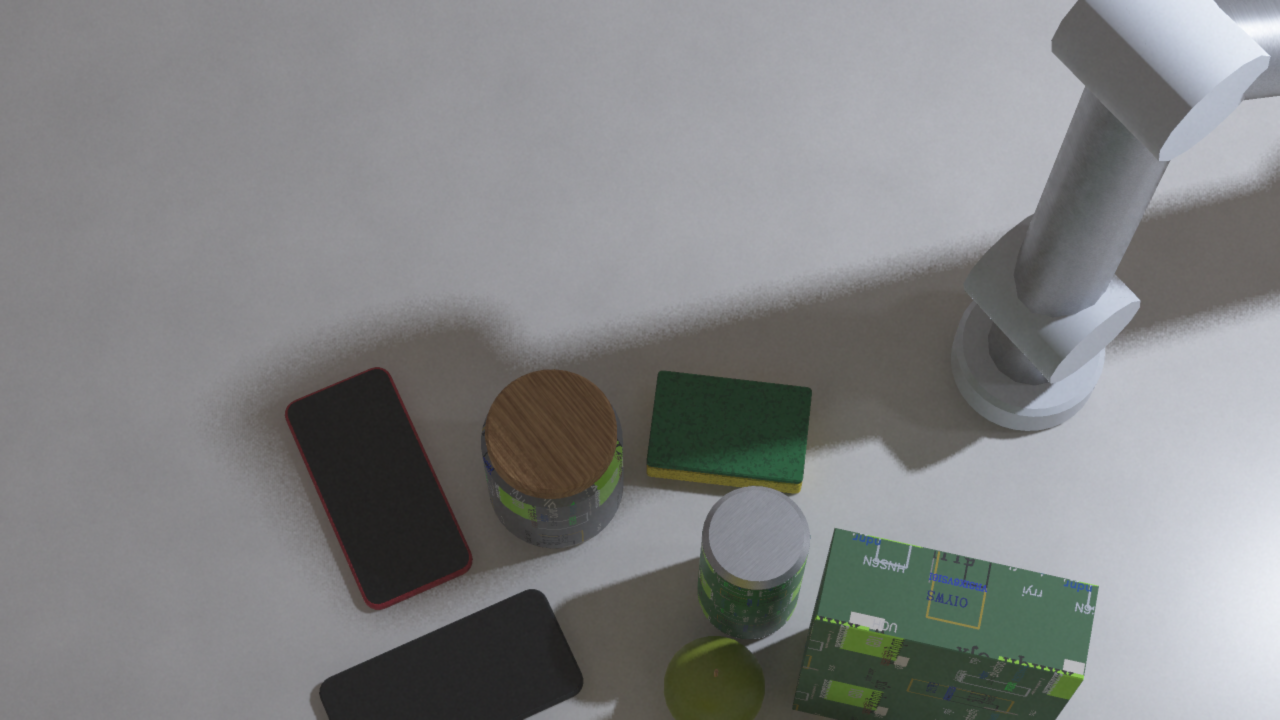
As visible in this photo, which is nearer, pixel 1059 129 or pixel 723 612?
pixel 723 612

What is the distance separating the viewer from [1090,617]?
133.5 cm

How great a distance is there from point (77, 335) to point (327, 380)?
17.5 cm

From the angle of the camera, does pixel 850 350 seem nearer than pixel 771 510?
No

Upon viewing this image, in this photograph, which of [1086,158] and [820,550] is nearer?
[1086,158]

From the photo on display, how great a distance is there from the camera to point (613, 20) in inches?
67.69

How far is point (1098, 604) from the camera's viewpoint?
5.110ft

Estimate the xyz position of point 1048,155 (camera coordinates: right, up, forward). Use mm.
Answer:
(288, 144, 1680)

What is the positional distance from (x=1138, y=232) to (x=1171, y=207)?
31 mm

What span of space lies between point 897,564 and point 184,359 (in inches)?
21.42

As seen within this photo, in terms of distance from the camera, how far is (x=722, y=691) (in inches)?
58.11

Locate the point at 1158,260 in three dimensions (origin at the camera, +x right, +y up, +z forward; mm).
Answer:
(359, 69, 1650)

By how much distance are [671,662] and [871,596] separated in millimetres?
203

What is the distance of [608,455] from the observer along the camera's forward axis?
1.479 metres

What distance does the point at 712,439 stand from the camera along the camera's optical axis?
61.85 inches

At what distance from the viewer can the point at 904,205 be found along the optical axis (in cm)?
166.5

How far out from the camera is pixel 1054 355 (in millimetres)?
1477
